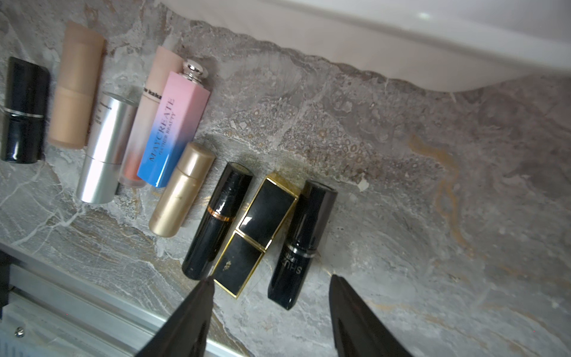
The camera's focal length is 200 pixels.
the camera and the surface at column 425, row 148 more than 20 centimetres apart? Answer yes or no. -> No.
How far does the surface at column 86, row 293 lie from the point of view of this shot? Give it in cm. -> 18.4 centimetres.
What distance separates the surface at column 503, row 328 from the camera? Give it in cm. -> 11.7 centimetres.
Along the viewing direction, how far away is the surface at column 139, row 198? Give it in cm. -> 16.2 centimetres.
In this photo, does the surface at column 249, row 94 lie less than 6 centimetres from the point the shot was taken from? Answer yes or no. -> No.
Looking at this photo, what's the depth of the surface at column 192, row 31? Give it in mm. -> 140 millimetres.
